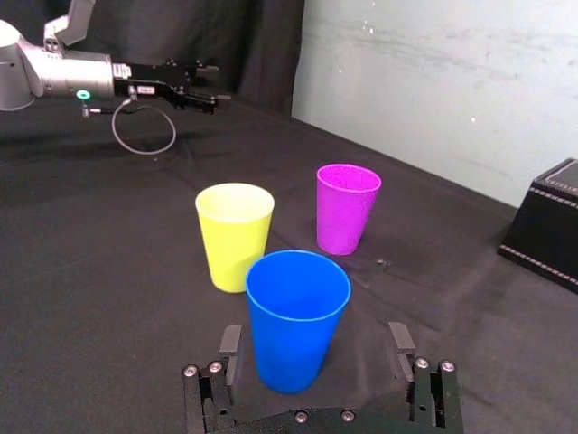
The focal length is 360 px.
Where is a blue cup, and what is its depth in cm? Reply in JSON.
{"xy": [298, 289], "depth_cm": 25.5}
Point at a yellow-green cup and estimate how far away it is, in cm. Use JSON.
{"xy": [233, 210], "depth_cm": 32.1}
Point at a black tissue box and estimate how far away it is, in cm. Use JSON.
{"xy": [540, 241], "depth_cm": 36.8}
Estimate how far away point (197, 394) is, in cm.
14.3
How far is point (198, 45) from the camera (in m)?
0.893
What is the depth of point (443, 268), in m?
0.374
